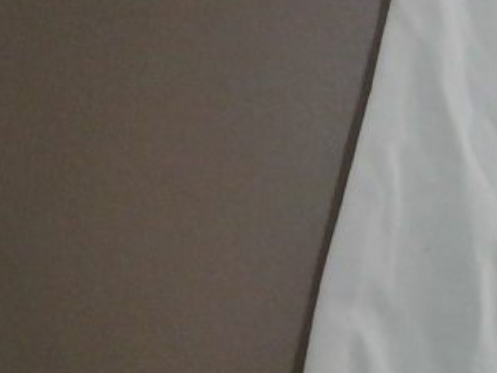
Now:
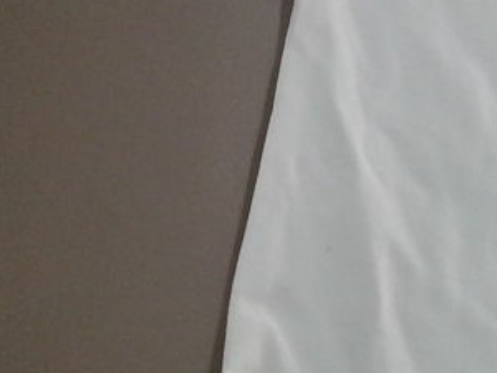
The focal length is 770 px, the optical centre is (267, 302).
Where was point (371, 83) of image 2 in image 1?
[480, 67]
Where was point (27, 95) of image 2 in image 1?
[104, 56]
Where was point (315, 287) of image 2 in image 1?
[411, 292]
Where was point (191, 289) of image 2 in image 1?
[275, 286]
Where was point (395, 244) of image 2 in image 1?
out of view
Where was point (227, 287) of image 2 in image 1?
[315, 286]
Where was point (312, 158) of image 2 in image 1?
[413, 146]
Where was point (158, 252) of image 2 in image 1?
[240, 242]
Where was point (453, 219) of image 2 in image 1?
out of view
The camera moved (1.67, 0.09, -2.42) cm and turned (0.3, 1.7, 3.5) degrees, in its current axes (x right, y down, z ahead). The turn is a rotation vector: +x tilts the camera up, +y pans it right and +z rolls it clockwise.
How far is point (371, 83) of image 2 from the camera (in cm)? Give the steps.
Match in image 1: (480, 67)
Lens distortion: small
Without the rotation = (480, 67) rotated by (-0.3, -1.7, -3.5) degrees = (441, 61)
Disparity in x = 441 - 371 = 70 px
Pixels from centre = 441 - 267 = 174 px
Depth = (focal length * move right - pixels from centre * move ahead) / disparity = (770 * 1.67 - 174 * (-2.42)) / 70 = (1285.9 - (-421.08)) / 70 = 1706.98 / 70 = 24.4 cm
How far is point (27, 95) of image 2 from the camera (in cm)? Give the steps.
Match in image 1: (104, 56)
Lens distortion: small
Without the rotation = (104, 56) rotated by (-0.3, -1.7, -3.5) degrees = (66, 70)
Disparity in x = 66 - 27 = 39 px
Pixels from centre = 66 - 267 = -201 px
Depth = (focal length * move right - pixels from centre * move ahead) / disparity = (770 * 1.67 - (-201) * (-2.42)) / 39 = (1285.9 - 486.42) / 39 = 799.48 / 39 = 20.5 cm
